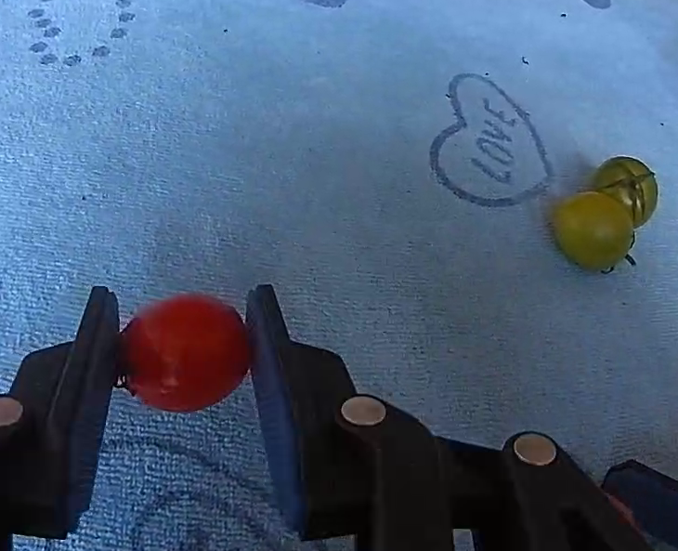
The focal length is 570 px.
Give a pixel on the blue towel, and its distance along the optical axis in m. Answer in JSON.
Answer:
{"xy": [96, 121], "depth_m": 0.187}

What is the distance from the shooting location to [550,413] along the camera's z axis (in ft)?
0.550

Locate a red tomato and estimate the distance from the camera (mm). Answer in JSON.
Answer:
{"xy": [186, 353], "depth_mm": 108}

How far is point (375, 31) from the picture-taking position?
26.2 cm

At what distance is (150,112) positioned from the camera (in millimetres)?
195

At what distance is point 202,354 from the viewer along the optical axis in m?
0.110

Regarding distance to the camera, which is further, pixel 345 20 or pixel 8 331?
pixel 345 20

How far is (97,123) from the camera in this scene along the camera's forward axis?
0.611 ft

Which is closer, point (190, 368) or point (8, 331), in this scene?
point (190, 368)

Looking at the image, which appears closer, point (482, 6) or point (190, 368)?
point (190, 368)

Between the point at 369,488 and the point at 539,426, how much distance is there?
107 mm

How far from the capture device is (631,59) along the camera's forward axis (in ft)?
1.013

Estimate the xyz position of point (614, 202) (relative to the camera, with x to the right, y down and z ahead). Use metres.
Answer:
(0.103, -0.021, 0.192)

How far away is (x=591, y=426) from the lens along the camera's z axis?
0.551 feet

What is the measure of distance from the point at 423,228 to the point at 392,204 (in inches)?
0.54

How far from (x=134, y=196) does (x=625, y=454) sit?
0.600 feet

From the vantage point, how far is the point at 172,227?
0.171 metres

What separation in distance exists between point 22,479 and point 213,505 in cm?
7.0

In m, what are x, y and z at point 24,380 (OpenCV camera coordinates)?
(-0.050, 0.019, 0.084)
